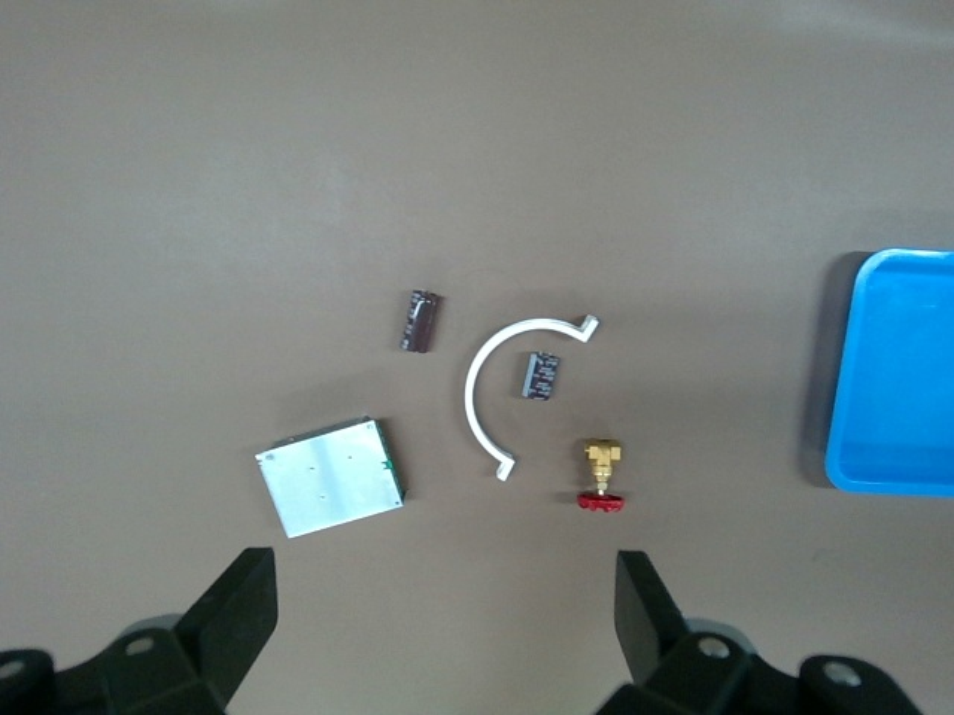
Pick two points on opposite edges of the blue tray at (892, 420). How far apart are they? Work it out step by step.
True size ≈ 26.1 cm
Opposite edges: (889, 250), (889, 492)
Apparent size = 492 - 250 = 242 px
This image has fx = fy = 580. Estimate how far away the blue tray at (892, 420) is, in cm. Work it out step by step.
Depth = focal length * true size / apparent size = 580 * 26.1 / 242 = 62.6 cm
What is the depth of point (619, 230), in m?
0.605
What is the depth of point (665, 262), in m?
0.612
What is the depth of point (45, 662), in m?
0.100
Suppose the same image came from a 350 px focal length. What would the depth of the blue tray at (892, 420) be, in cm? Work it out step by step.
Depth = focal length * true size / apparent size = 350 * 26.1 / 242 = 37.7 cm
